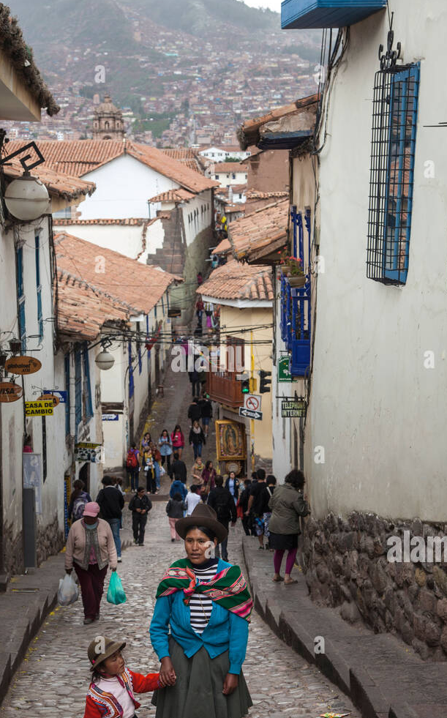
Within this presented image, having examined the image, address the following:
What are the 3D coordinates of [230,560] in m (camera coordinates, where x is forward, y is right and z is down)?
(18.72, 0.12, 3.27)

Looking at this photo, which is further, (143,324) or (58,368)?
(143,324)

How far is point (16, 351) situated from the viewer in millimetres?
13780

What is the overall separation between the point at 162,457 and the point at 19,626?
1010 inches

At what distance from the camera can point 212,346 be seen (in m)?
39.2

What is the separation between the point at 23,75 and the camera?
1076cm

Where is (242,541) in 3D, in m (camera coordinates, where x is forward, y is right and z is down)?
(18.89, 0.31, 2.98)

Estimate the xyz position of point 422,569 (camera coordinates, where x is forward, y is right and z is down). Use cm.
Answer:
(832, 143, 152)

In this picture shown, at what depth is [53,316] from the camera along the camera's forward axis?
2005cm

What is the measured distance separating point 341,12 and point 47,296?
10320mm

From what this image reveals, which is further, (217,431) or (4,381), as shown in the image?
(217,431)

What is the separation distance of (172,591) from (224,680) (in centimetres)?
53

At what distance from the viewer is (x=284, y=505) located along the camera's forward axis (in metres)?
13.5

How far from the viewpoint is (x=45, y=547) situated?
18324 mm

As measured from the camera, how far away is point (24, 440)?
16115mm

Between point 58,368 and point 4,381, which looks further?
point 58,368

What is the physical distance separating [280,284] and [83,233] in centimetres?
3344

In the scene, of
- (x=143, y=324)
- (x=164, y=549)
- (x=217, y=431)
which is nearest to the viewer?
(x=164, y=549)

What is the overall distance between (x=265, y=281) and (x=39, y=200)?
64.3 ft

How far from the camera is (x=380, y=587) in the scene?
31.4ft

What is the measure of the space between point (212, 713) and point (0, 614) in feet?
20.0

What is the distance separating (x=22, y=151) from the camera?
13.0 metres

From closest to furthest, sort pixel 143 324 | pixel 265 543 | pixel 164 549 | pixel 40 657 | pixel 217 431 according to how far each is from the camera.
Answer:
pixel 40 657 → pixel 265 543 → pixel 164 549 → pixel 217 431 → pixel 143 324
